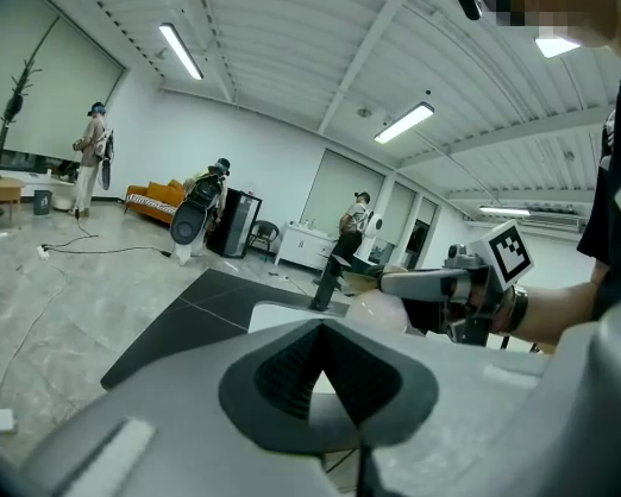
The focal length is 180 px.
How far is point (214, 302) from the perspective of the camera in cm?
41.5

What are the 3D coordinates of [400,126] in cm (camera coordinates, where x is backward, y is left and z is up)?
(-180.0, -113.0, 152.2)

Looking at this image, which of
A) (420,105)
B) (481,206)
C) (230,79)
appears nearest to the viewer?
(420,105)

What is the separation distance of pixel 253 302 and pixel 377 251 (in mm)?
4110

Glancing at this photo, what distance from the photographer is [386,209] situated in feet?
12.835

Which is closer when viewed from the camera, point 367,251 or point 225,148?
point 225,148

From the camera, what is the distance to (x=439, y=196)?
369.4 cm

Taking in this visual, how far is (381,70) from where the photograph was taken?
132.1 cm

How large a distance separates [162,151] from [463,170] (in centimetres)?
565.9

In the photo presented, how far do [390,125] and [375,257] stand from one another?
9.878 ft

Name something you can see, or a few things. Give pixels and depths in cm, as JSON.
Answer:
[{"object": "orange sofa", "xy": [151, 201], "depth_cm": 256.4}]

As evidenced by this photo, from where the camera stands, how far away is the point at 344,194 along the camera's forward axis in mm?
3659

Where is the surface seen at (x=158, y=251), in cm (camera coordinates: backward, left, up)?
(-191.1, 191.8, -7.7)

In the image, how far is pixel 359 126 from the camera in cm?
262.9

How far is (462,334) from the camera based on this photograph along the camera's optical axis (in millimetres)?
161

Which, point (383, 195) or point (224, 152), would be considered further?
point (383, 195)

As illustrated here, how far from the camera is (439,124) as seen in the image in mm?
1749

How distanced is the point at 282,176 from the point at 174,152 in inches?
91.86
